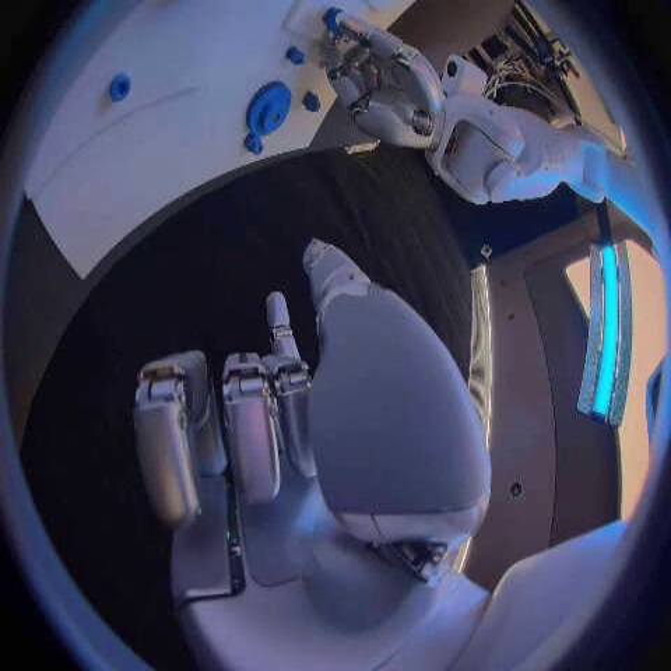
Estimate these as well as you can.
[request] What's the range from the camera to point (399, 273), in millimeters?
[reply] roughly 1052 mm
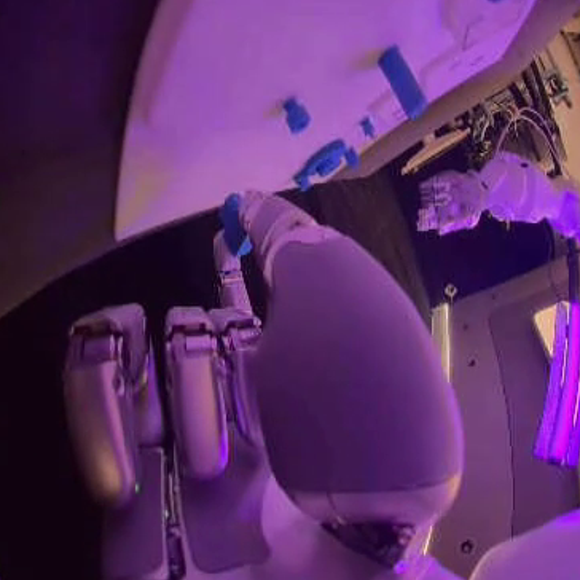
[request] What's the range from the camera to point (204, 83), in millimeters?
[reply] roughly 65 mm
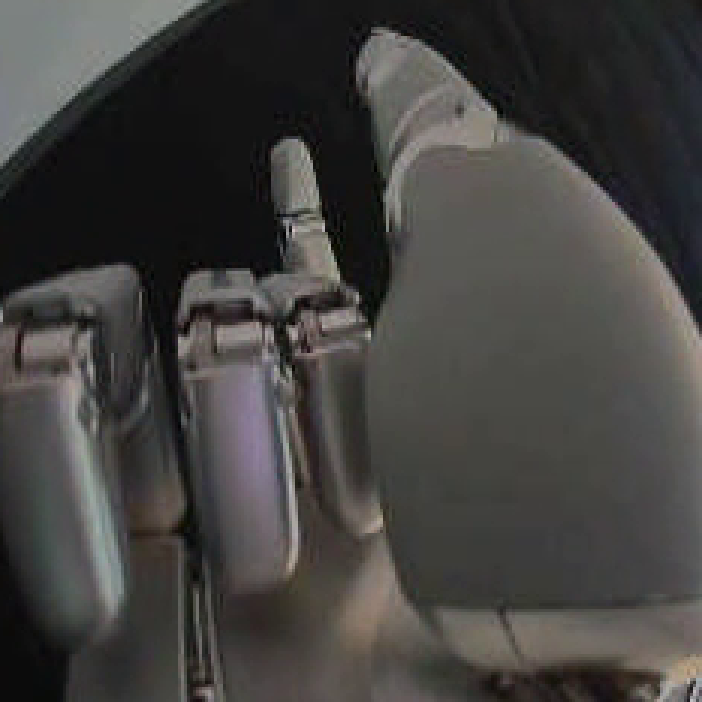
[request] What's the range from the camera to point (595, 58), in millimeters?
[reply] roughly 908 mm
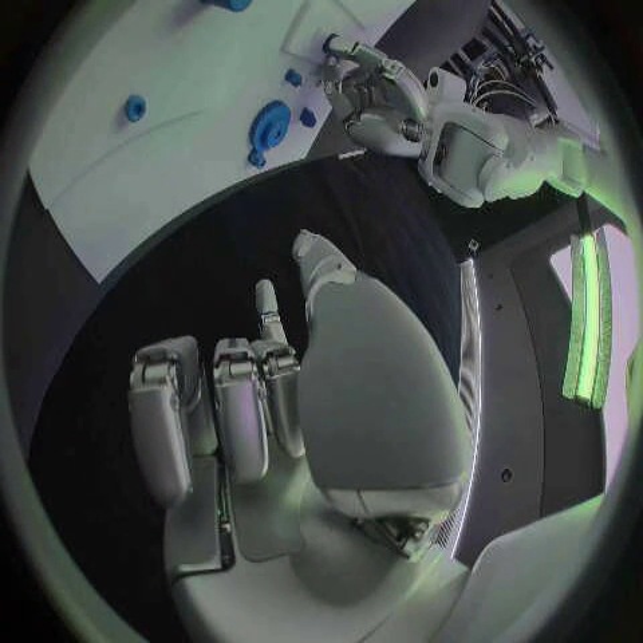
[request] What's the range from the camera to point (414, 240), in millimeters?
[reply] roughly 1376 mm
